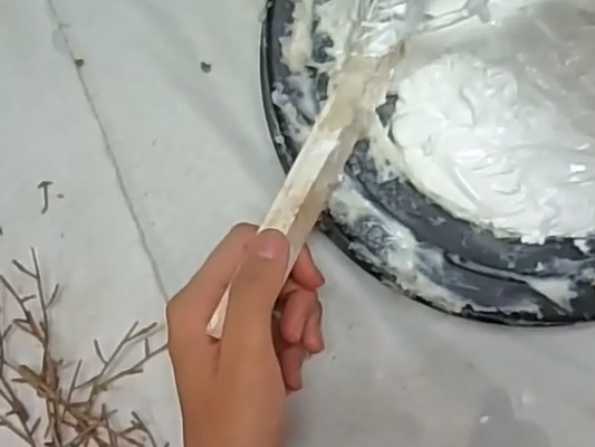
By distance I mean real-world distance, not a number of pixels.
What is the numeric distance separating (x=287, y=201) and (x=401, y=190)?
2.52 inches

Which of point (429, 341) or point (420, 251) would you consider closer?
point (420, 251)

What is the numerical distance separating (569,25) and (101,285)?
0.275 meters

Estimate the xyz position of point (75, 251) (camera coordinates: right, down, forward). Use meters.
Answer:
(-0.128, 0.017, 0.363)

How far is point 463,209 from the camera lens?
33.3cm

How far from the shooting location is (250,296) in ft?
0.887

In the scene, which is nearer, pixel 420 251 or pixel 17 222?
pixel 420 251

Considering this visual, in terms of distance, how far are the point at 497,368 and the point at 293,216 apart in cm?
15.3

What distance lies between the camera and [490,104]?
0.324 metres

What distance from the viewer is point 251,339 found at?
27.0 centimetres

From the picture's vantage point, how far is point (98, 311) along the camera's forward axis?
35.9 centimetres

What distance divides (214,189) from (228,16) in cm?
9.9

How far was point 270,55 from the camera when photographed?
337 millimetres

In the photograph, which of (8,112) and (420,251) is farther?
(8,112)

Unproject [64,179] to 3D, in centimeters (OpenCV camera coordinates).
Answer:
(-13.6, -2.5, 36.8)

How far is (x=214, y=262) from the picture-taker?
312 millimetres

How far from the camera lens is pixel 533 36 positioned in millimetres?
330

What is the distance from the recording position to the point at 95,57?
1.226 ft

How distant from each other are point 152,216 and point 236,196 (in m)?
0.049

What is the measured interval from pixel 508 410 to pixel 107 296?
0.750ft

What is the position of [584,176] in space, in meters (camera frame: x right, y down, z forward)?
(0.134, -0.021, 0.328)
